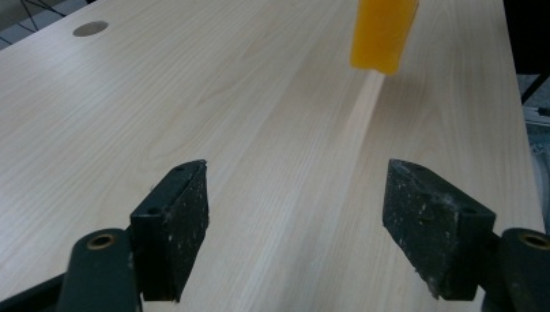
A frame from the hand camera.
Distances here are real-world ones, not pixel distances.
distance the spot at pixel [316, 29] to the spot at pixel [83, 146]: 28.8 cm
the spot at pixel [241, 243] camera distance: 18.2 cm
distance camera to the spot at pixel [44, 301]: 5.8 cm
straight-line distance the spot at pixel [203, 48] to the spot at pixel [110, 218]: 23.5 cm
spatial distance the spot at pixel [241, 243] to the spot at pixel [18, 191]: 18.4 cm
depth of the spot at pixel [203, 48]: 35.7 cm
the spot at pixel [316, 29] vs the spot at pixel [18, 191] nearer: the spot at pixel [18, 191]
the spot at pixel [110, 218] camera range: 20.1 cm
